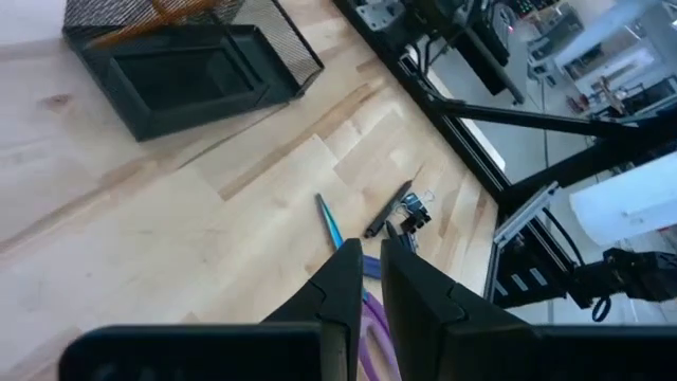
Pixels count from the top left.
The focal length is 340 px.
Operator: Up or down in my own frame, to aim at the scissors at (372, 322)? Answer in a sentence.
Robot: Go down.
Operator: Does the TCP fall short of the scissors at (372, 322) after 0.1 m along its heading?
Robot: Yep.
